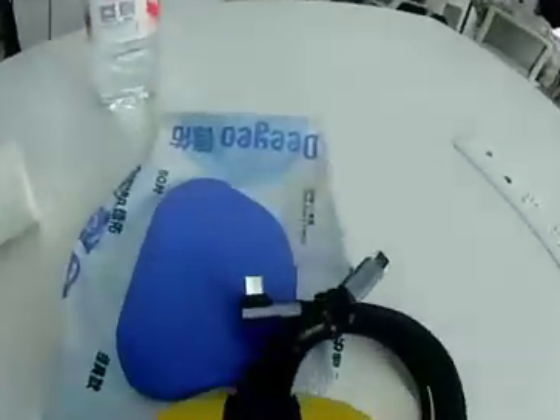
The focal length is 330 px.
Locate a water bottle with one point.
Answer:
[121, 0]

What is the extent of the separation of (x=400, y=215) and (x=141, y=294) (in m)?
0.154

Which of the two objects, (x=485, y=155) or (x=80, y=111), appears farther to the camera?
(x=485, y=155)

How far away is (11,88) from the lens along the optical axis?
10.32 inches

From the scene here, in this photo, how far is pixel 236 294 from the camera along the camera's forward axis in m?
0.130

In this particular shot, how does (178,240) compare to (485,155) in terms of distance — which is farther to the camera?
(485,155)

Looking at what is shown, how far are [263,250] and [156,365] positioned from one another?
67 mm

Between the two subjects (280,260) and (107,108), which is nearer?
(280,260)

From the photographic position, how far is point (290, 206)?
165mm

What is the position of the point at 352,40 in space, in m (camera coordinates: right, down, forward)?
(0.104, -0.243, 0.414)

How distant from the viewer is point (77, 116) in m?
0.225

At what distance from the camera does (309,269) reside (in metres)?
0.142

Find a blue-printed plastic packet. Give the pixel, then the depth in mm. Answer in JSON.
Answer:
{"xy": [93, 374], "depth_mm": 100}

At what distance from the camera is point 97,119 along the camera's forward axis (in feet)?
0.730

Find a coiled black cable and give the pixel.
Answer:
[378, 355]

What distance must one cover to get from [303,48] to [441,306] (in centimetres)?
32.1

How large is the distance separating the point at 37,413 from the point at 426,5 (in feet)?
9.360

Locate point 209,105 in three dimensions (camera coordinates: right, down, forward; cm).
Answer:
(-5.5, -8.4, 24.6)

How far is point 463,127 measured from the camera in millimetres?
299

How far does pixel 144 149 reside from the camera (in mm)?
204
